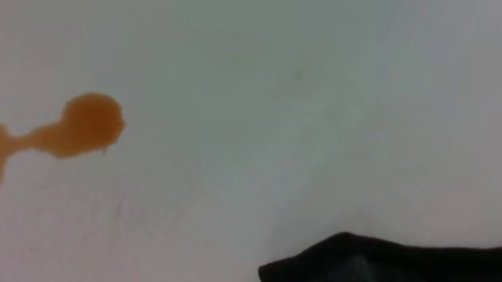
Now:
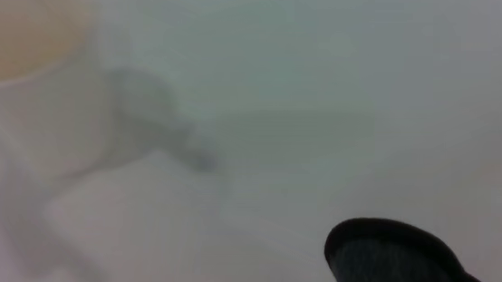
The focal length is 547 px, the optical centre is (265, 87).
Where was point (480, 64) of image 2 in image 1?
out of view
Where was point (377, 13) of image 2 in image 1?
out of view
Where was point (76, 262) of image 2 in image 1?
out of view
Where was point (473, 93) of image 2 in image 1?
out of view
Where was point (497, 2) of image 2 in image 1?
out of view
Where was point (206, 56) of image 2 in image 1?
out of view
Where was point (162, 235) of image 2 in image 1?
out of view
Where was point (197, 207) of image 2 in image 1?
out of view
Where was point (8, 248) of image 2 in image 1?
out of view
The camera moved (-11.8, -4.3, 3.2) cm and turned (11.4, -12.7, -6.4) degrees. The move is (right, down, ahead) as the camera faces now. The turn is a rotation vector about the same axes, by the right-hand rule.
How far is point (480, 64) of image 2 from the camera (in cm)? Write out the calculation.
Same point in image 1: out of view, so can't triangulate
Depth by eye ≈ 33.5 cm
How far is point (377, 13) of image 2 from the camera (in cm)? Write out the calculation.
Same point in image 1: out of view, so can't triangulate
Depth by eye ≈ 36.9 cm
